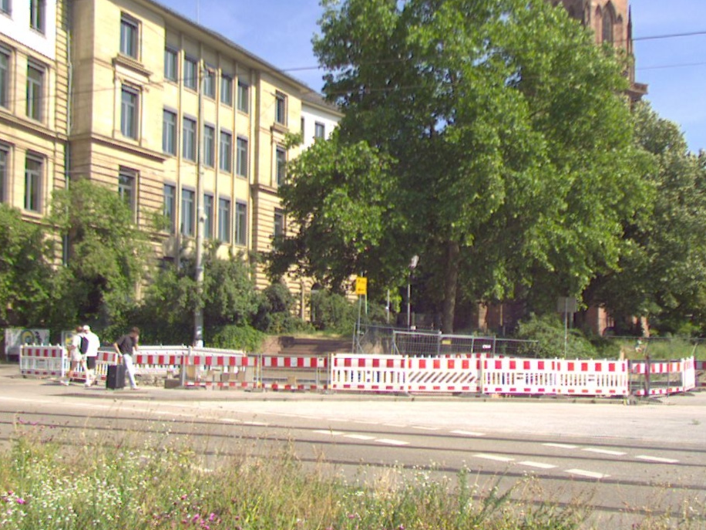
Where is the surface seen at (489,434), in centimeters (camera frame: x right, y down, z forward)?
(219, 266, 1236)

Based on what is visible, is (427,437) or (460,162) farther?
(460,162)

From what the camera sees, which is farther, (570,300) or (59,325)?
(570,300)

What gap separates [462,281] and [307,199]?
11869 mm

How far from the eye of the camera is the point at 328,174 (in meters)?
33.6

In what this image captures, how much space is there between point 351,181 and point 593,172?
1116 centimetres

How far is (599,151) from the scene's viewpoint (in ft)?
118

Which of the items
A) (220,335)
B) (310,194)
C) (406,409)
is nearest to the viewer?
(406,409)

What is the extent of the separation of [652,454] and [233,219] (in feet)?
139

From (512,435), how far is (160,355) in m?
17.3

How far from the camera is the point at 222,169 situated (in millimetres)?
50421

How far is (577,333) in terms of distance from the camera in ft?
135

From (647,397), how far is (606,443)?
12049 mm

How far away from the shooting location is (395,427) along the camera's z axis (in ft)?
43.0

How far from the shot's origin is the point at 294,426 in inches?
516

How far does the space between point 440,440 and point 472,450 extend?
3.81 ft

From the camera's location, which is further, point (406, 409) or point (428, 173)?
point (428, 173)

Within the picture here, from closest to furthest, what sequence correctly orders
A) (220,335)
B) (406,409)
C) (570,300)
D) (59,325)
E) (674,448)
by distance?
(674,448) → (406,409) → (220,335) → (59,325) → (570,300)

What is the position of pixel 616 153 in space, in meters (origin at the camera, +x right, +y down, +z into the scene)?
(12.32, -5.04, 37.04)

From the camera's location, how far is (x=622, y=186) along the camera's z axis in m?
37.0

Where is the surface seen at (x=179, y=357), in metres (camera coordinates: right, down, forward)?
(-6.09, 3.16, 26.65)

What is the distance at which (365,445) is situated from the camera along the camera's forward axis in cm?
1056

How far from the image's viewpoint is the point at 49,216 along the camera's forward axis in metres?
33.3
